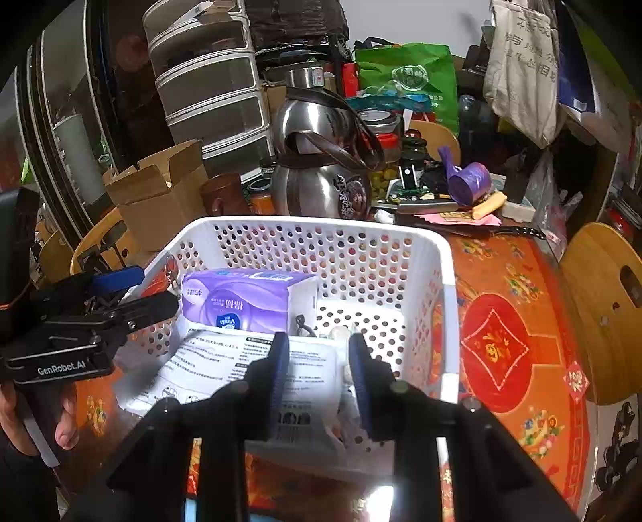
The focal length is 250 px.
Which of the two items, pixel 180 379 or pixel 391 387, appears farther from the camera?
pixel 180 379

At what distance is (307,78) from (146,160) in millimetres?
443

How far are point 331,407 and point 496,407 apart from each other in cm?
20.9

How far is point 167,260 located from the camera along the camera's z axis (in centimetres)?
25.4

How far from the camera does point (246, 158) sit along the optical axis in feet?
1.595

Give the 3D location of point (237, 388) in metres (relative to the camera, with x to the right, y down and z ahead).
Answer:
(-0.029, 0.041, 0.080)

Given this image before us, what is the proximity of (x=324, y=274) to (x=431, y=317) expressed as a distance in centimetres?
14.4

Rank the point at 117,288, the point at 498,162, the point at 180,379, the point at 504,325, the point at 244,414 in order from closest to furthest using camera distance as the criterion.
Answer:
the point at 244,414, the point at 180,379, the point at 117,288, the point at 504,325, the point at 498,162

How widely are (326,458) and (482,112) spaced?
1.085 meters

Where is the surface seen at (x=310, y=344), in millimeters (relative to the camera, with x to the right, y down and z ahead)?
(-6, 53, 186)

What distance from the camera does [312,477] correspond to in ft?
0.586

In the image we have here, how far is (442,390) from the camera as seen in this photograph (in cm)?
11.5

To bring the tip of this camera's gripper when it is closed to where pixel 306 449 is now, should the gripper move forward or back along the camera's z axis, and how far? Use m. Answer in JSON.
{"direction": "back", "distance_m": 0.023}

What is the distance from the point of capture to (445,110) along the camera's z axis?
0.653 metres

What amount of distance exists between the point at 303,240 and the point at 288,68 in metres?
0.731

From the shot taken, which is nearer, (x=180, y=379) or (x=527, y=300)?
(x=180, y=379)

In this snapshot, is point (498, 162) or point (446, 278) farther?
point (498, 162)

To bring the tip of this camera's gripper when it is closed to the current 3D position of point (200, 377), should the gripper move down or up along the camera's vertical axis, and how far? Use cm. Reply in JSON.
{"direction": "down", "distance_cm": 3.3}

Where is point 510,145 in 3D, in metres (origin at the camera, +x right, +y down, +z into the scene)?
(0.694, -0.472, 0.589)

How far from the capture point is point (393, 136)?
39.5 centimetres

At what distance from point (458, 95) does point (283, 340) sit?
3.492 feet

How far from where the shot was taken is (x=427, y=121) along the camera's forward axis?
697 mm

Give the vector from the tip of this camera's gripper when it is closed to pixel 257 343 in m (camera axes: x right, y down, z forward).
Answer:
(-0.047, 0.014, 0.049)

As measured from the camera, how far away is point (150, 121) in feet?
2.548

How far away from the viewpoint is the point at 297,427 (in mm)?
117

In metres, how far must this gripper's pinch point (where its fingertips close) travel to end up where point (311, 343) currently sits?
0.061

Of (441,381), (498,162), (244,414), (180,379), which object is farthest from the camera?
(498,162)
